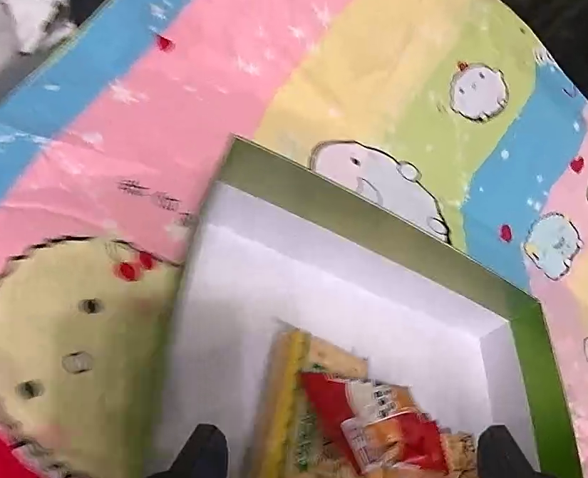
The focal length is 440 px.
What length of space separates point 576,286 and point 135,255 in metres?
0.598

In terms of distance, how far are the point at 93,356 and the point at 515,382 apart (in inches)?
11.71

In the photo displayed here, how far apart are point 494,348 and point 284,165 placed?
23.7cm

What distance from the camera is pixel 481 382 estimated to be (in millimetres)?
321

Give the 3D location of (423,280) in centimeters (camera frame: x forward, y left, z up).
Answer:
(30.4, -9.2, -2.9)

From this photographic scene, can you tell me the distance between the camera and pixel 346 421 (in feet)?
0.661

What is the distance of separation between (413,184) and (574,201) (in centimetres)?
26.8

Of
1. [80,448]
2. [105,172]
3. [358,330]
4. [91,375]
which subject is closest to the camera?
[80,448]

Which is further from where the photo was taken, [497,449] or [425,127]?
[425,127]

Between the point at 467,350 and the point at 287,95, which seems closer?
the point at 467,350

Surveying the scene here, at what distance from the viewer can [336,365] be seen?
0.784 feet

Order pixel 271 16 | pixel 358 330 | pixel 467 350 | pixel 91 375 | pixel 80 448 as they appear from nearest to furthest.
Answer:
pixel 80 448 < pixel 91 375 < pixel 358 330 < pixel 467 350 < pixel 271 16

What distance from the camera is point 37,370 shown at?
0.165 metres

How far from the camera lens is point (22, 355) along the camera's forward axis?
0.165 metres

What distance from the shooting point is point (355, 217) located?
0.875ft

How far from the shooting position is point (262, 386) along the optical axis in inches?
8.94

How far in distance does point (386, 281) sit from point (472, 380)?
4.47 inches

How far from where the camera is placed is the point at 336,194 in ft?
0.838

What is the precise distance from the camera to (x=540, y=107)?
1.550 ft

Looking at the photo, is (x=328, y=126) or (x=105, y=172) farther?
(x=328, y=126)

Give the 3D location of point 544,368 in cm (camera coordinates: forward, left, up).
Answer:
(27.8, -18.7, -9.2)

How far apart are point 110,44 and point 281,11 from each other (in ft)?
0.550

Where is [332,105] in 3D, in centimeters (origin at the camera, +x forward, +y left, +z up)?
(42.3, -3.5, 13.4)
